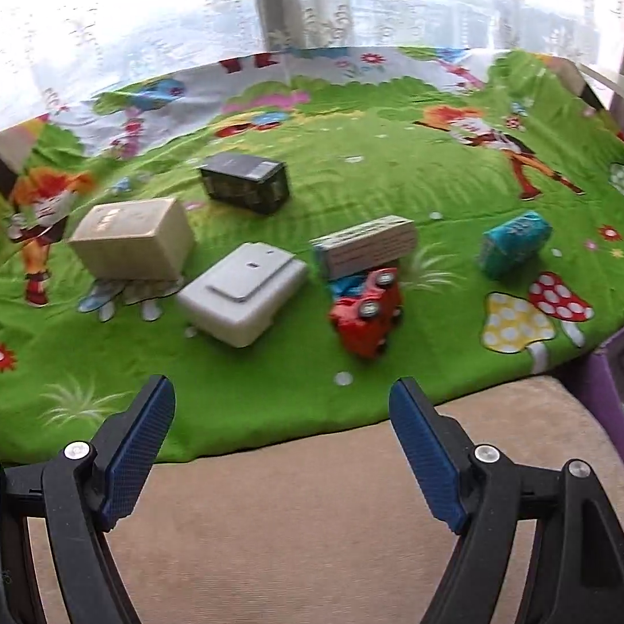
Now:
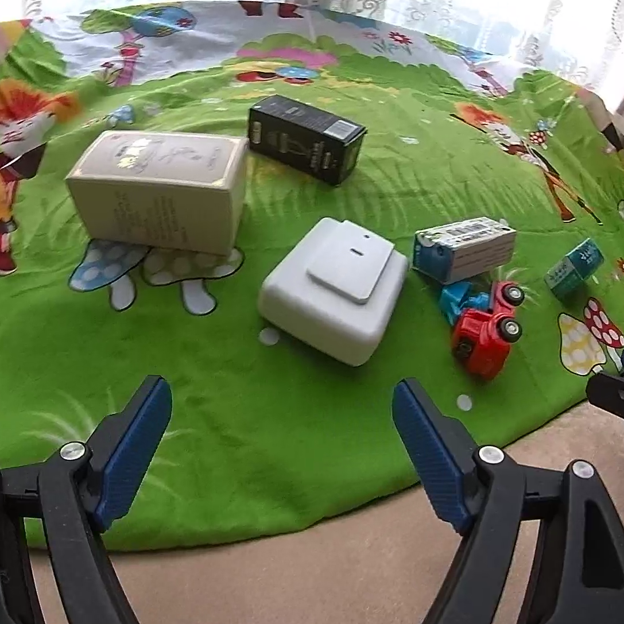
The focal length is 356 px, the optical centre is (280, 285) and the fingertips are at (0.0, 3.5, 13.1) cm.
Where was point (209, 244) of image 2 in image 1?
[160, 274]
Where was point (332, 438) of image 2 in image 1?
[216, 398]
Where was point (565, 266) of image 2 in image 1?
[487, 244]
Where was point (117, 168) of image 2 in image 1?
[96, 232]
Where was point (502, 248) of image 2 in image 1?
[394, 240]
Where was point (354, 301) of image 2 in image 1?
[236, 300]
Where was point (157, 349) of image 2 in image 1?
[122, 344]
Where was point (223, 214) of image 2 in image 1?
[158, 253]
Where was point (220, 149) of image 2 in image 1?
[158, 208]
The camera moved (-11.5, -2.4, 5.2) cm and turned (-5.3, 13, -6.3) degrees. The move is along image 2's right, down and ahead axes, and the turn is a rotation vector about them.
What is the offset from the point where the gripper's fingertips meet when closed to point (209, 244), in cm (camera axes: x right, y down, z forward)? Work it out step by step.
In image 1: (160, 274)
Lens distortion: small
Without the rotation = (160, 274) rotated by (5.3, -13, 6.3) degrees = (63, 218)
Parallax in x = 63 - 209 = -146 px
Pixels from centre = 63 - 280 = -217 px
Depth = (focal length * move right - pixels from centre * move ahead) / parallax = (356 * (-11.5) - (-217) * 5.2) / (-146) = (-4094 - (-1128.4)) / (-146) = -2965.6 / (-146) = 20.3 cm
Right of the camera = (x - centre x) * depth / focal length = (209 - 280) * 20.3 / 356 = -4.0 cm
Down from the camera = (y - centre y) * depth / focal length = (244 - 285) * 20.3 / 356 = -2.3 cm
From the fingertips = (right, down, depth) - fingertips = (-4.0, -2.3, 20.3) - (0.0, 3.5, 13.1) = (-4.0, -5.8, 7.2) cm
Is that point where the fingertips would close? no
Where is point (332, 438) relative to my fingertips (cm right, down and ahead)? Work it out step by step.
In image 1: (216, 398)
Lens distortion: small
Without the rotation = (216, 398) rotated by (5.3, -13, 6.3) degrees = (119, 357)
Parallax in x = 119 - 332 = -213 px
Pixels from centre = 119 - 280 = -161 px
Depth = (focal length * move right - pixels from centre * move ahead) / parallax = (356 * (-11.5) - (-161) * 5.2) / (-213) = (-4094 - (-837.2)) / (-213) = -3256.8 / (-213) = 15.3 cm
Right of the camera ≈ 2.4 cm
Down from the camera ≈ 7.1 cm
From the fingertips = (right, down, depth) - fingertips = (2.4, 7.1, 15.3) - (0.0, 3.5, 13.1) = (2.4, 3.6, 2.2) cm
Is that point where the fingertips would close? no
